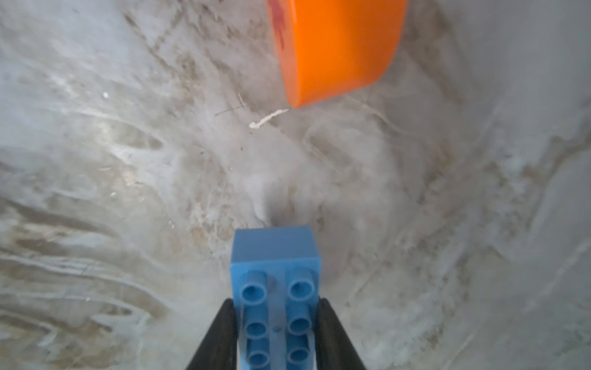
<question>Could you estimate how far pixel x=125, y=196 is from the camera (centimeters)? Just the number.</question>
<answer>10.2</answer>
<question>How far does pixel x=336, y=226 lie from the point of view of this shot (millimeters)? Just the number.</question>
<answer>134</answer>
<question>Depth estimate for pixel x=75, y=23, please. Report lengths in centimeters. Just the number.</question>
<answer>7.5</answer>
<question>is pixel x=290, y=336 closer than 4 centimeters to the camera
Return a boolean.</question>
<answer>false</answer>
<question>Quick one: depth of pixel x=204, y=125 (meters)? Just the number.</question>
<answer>0.098</answer>
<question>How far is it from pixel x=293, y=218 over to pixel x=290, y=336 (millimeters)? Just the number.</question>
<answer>50</answer>
